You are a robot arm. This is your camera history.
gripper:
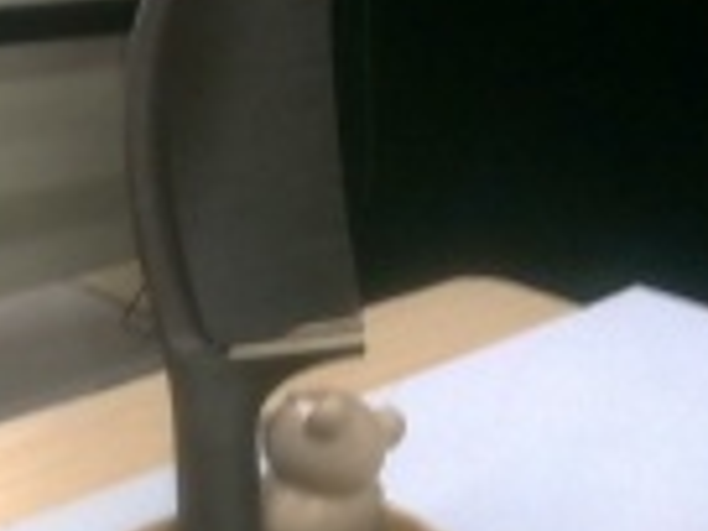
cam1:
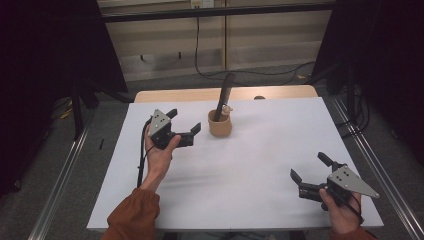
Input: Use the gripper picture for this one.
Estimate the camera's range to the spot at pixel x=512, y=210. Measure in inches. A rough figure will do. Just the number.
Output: 52
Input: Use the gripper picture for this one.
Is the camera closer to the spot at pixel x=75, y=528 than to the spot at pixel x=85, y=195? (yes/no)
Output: Yes
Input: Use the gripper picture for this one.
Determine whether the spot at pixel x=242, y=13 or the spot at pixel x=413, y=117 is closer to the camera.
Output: spot at pixel x=242, y=13
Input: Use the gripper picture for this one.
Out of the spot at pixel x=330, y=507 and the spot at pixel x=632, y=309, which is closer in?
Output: spot at pixel x=330, y=507
